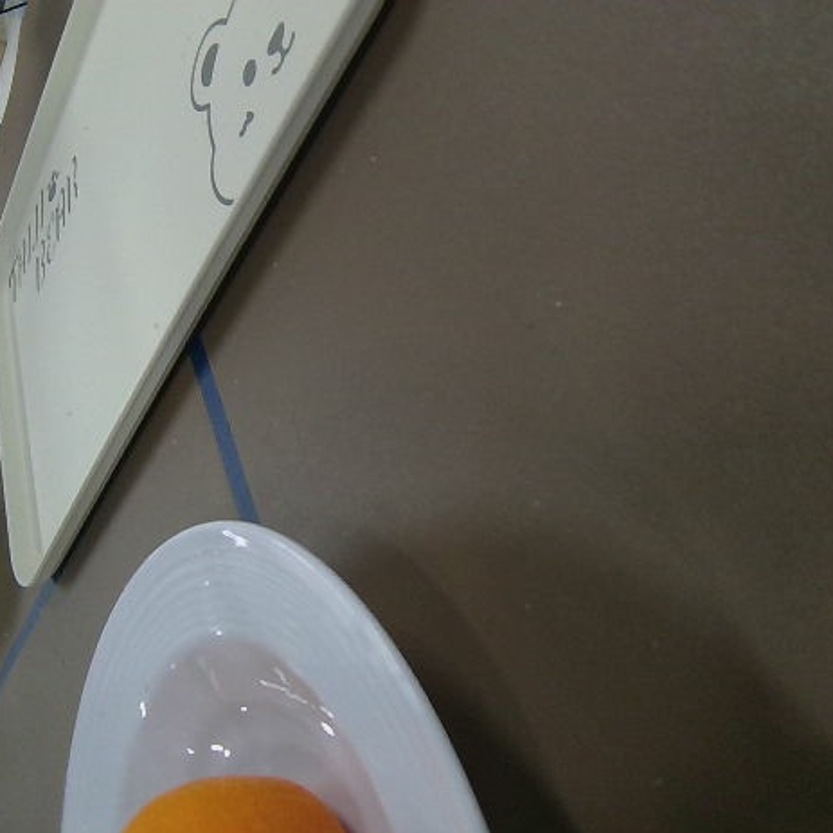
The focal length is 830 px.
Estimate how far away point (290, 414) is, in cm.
26.4
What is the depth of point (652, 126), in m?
0.17
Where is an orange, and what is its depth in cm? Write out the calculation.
Location: (220, 819)
Endpoints: (132, 820), (339, 820)
Apparent size = 339 − 132 = 207 px
Actual size ≈ 5.1 cm
Distance = focal length × actual size / apparent size = 830 × 5.1 / 207 = 20.4 cm
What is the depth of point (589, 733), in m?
0.16
